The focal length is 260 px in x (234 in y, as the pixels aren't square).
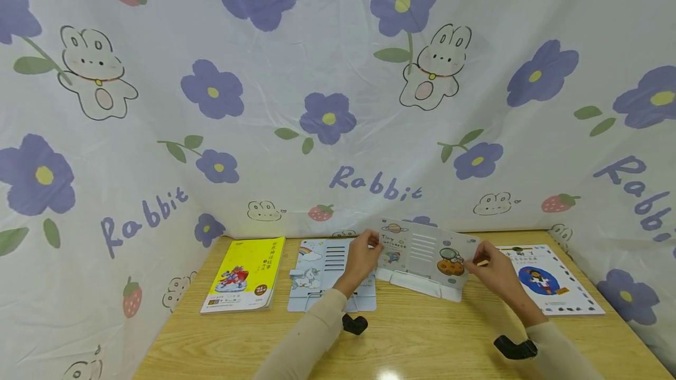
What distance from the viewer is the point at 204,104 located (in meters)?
0.520

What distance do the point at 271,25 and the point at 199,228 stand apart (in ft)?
1.977

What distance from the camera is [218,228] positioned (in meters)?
0.784

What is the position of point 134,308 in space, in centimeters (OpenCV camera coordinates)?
(-42.6, 26.5, 52.0)

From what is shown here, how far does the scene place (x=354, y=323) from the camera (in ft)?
1.583

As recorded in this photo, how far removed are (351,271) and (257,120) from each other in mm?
396

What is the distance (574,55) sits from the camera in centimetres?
44.7

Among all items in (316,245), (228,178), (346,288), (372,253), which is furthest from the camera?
(316,245)

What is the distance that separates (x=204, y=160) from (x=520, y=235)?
877 millimetres

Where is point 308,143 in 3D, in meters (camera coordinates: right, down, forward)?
(-0.083, -0.111, 0.560)

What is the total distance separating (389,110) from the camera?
519 millimetres

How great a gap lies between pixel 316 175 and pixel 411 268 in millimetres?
344

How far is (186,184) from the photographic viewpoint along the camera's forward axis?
669 millimetres

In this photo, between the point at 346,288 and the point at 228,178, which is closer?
the point at 346,288

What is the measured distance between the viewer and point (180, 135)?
22.46 inches

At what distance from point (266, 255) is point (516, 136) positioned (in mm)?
699

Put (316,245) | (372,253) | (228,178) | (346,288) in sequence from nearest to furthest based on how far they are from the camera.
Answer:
(346,288), (372,253), (228,178), (316,245)

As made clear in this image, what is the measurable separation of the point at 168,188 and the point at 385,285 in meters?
0.581

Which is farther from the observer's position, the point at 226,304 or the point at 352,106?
the point at 226,304

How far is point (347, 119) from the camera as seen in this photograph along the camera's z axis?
0.522 meters

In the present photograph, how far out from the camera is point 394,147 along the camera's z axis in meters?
0.577

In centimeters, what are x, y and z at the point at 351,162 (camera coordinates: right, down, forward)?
(1.1, -7.0, 60.1)

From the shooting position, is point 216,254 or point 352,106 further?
point 216,254
